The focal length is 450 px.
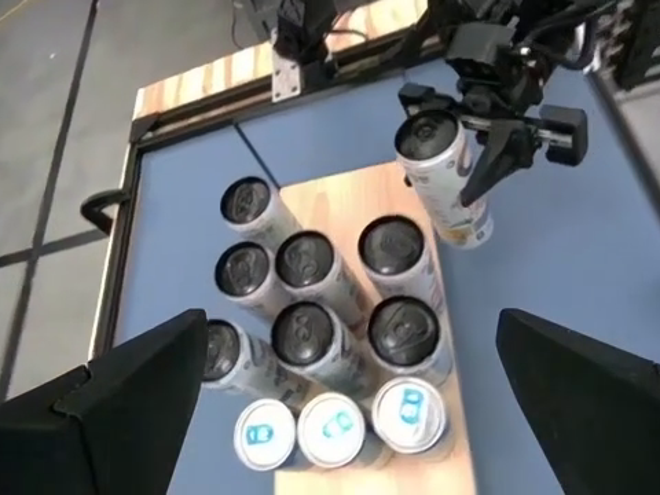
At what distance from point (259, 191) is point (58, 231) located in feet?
6.650

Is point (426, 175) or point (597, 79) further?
point (597, 79)

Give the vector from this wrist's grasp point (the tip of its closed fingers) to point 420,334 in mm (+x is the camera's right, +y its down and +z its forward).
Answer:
(58, 43, 211)

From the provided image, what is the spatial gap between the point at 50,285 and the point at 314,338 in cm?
197.6

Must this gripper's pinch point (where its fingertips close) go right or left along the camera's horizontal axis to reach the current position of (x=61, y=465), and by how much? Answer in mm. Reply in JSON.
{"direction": "left", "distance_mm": 39}

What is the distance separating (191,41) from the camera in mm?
2428

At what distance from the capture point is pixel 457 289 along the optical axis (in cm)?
53.3

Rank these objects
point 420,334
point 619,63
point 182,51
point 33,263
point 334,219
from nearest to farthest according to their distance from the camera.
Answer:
point 420,334, point 334,219, point 619,63, point 33,263, point 182,51

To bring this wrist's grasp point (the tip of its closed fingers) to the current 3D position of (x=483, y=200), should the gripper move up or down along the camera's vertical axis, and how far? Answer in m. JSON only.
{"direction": "up", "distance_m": 0.066}

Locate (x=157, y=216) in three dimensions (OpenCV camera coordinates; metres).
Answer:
(-0.294, -0.052, 0.744)

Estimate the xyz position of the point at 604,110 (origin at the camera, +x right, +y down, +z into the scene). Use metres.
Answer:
(0.352, -0.176, 0.582)

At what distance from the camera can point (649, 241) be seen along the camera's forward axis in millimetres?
494

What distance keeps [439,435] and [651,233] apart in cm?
36.8

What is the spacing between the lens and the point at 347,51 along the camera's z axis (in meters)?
0.766

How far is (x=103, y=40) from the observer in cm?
274.2

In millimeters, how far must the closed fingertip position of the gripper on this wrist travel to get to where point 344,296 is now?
286

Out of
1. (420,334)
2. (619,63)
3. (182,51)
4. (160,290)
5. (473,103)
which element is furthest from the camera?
(182,51)

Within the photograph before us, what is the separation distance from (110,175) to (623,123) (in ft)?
6.923

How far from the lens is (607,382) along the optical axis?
7.4 cm

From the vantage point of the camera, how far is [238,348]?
1.181 ft

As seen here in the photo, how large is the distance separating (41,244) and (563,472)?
240.5 centimetres

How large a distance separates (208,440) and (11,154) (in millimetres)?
2684

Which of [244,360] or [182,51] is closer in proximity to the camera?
[244,360]

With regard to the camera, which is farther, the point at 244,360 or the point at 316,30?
the point at 316,30

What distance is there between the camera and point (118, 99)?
238.7cm

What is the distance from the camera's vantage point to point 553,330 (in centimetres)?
9.2

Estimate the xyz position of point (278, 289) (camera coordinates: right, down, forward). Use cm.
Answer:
(-4.5, 3.7, 38.5)
